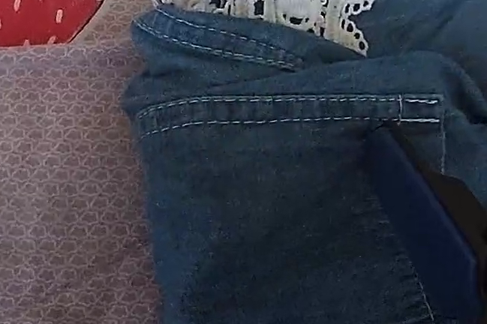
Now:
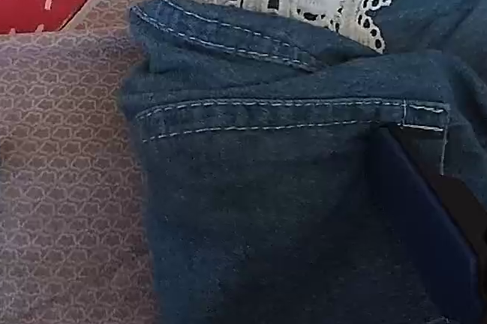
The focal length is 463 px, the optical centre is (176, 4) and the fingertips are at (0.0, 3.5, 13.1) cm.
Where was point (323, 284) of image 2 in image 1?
[307, 265]
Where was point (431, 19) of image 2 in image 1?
[411, 25]
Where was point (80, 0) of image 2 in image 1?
[88, 13]
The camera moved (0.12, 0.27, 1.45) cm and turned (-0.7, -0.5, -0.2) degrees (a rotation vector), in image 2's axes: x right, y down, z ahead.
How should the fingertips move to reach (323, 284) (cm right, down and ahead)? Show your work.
In image 1: (307, 265)
Lens distortion: too large to triangulate
Estimated depth: about 8.5 cm
Right of the camera: about 3.2 cm
Down from the camera: about 6.2 cm
Offset = (right, down, depth) - fingertips = (3.2, 6.2, 8.5) - (0.0, 3.5, 13.1) = (3.2, 2.7, -4.6) cm
Is that point where the fingertips would close? no
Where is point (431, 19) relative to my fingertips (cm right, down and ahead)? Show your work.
In image 1: (411, 25)
Lens distortion: too large to triangulate
Estimated depth: about 13.7 cm
Right of the camera: about 8.5 cm
Down from the camera: about 0.5 cm
Offset = (right, down, depth) - fingertips = (8.5, 0.5, 13.7) - (0.0, 3.5, 13.1) = (8.5, -3.0, 0.6) cm
Is that point where the fingertips would close? no
